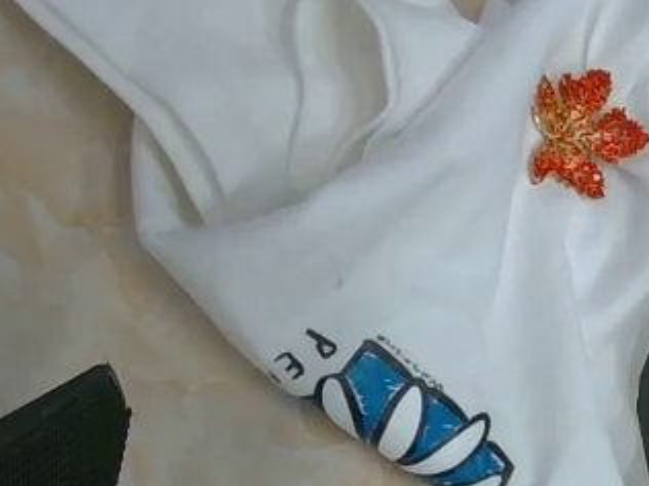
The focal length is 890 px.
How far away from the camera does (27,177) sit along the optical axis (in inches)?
10.20

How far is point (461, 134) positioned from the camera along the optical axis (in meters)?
0.264

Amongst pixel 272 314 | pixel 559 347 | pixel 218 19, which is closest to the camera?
pixel 272 314

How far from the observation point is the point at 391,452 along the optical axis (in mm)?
266

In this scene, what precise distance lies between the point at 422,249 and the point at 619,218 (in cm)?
9.0

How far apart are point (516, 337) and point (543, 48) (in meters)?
0.098

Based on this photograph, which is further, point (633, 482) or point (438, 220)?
point (633, 482)

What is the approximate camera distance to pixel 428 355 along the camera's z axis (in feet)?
0.863

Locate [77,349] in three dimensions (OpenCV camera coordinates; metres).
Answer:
(-0.068, 0.030, 0.251)

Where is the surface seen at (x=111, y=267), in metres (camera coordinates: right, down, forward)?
(-0.061, 0.007, 0.263)

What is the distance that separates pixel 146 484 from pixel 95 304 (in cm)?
5.3

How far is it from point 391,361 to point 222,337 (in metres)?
0.053

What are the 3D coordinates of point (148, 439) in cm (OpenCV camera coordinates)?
(-4.9, 5.6, 25.3)

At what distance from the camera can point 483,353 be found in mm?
273

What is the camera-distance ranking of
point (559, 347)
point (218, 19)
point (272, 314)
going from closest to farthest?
point (272, 314) → point (218, 19) → point (559, 347)

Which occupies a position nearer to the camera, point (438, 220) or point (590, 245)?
point (438, 220)

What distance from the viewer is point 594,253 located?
30.8 centimetres

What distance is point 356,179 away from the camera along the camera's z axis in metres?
0.249

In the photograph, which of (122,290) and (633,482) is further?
(633,482)

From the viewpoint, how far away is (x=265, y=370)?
0.832 ft

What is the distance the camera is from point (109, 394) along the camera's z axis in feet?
0.461

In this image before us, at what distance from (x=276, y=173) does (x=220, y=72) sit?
0.033m

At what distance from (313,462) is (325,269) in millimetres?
65
